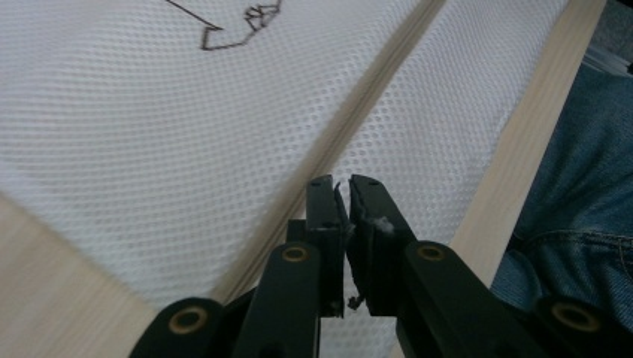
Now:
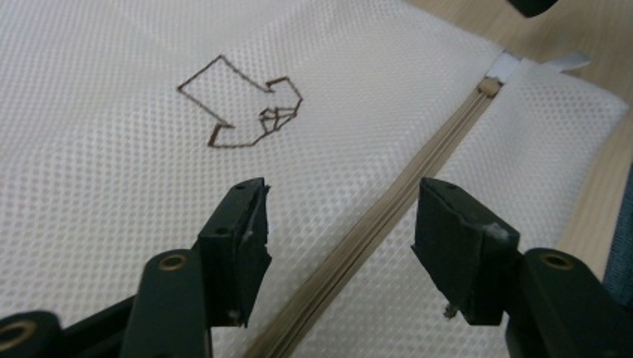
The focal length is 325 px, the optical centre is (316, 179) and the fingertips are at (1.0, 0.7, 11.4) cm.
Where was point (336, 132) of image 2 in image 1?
[320, 20]
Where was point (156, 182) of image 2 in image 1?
[161, 87]
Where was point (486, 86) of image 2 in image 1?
out of view
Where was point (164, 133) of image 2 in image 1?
[158, 41]
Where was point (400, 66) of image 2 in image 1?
out of view
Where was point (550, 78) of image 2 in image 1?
out of view
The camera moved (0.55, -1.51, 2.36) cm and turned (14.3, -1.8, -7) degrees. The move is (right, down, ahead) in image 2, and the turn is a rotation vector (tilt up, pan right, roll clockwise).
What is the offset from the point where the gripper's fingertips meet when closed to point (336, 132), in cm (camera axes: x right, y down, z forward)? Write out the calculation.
Match in image 1: (320, 20)
Lens distortion: small
With the camera's turn undone = (320, 20) rotated by (-14.3, 1.8, 7) degrees = (343, 113)
Disparity in y = 113 - 132 = -19 px
Pixels from centre = 113 - 179 = -66 px
Depth = (focal length * move down - pixels from centre * move ahead) / disparity = (325 * (-1.51) - (-66) * 2.36) / (-19) = (-490.75 - (-155.76)) / (-19) = -334.99 / (-19) = 17.6 cm
Right of the camera = (x - centre x) * depth / focal length = (336 - 316) * 17.6 / 325 = 1.1 cm
Down from the camera = (y - centre y) * depth / focal length = (132 - 179) * 17.6 / 325 = -2.5 cm
Offset = (right, down, depth) - fingertips = (1.1, -2.5, 17.6) - (1.0, 0.7, 11.4) = (0.1, -3.2, 6.2) cm
Would closing now pinch that exact spot? no
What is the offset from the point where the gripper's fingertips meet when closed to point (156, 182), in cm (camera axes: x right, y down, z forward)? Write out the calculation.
Match in image 1: (161, 87)
Lens distortion: small
With the camera's turn undone = (161, 87) rotated by (-14.3, 1.8, 7) degrees = (187, 155)
Disparity in x = 187 - 156 = 31 px
Pixels from centre = 187 - 316 = -129 px
Depth = (focal length * move right - pixels from centre * move ahead) / disparity = (325 * 0.55 - (-129) * 2.36) / 31 = (178.75 - (-304.44)) / 31 = 483.19 / 31 = 15.6 cm
Right of the camera = (x - centre x) * depth / focal length = (156 - 316) * 15.6 / 325 = -7.7 cm
Down from the camera = (y - centre y) * depth / focal length = (182 - 179) * 15.6 / 325 = 0.1 cm
Offset = (right, down, depth) - fingertips = (-7.7, 0.1, 15.6) - (1.0, 0.7, 11.4) = (-8.7, -0.6, 4.2) cm
Would closing now pinch that exact spot? no
